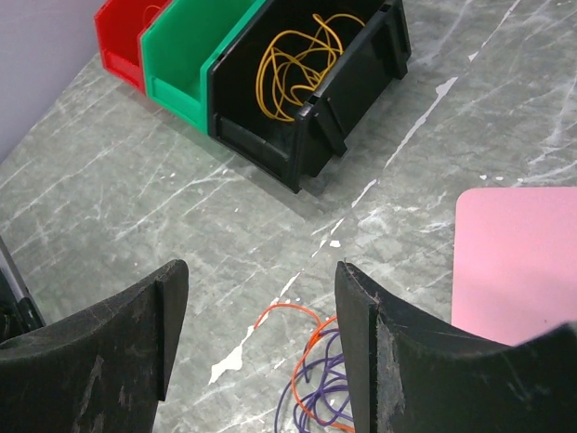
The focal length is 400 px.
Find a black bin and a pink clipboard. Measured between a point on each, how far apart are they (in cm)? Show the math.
Black bin: pixel (292, 148), depth ≈ 31.0 cm
Pink clipboard: pixel (559, 245), depth ≈ 25.9 cm
Difference across the image ≈ 18.6 cm
Depth difference = 31.0 − 25.9 = 5.1 cm
Total distance = √(difference across the image² + depth difference²) = √(18.6² + 5.1²) = 19.3 cm
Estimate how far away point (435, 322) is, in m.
0.09
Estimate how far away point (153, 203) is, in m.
0.43
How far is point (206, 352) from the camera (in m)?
0.34
